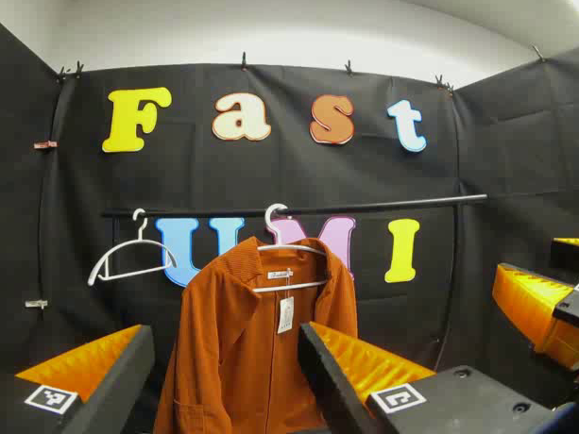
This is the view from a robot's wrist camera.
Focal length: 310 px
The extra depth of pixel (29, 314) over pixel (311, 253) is 0.12m.
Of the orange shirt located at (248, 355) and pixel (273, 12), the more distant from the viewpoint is pixel (273, 12).
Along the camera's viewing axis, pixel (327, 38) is 1.56m out.
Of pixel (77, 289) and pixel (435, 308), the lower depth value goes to pixel (77, 289).
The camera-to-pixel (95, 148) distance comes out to 1.00m.
